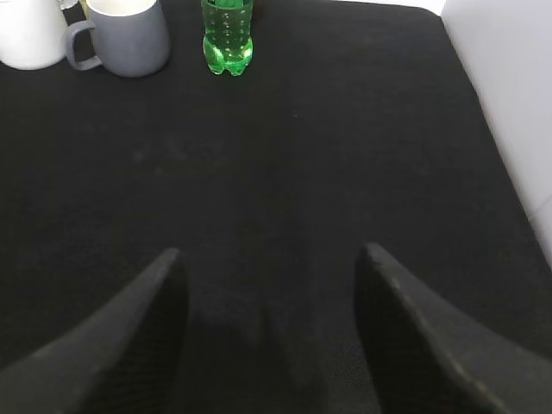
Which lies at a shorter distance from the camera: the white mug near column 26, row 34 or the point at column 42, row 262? The point at column 42, row 262.
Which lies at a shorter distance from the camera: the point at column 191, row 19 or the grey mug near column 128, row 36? The grey mug near column 128, row 36.
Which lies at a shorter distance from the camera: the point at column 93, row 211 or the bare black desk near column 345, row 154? The point at column 93, row 211.
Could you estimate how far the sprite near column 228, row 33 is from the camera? 46.5 cm.
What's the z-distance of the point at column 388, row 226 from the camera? 40.4 cm.
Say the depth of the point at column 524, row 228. 41.7 cm.
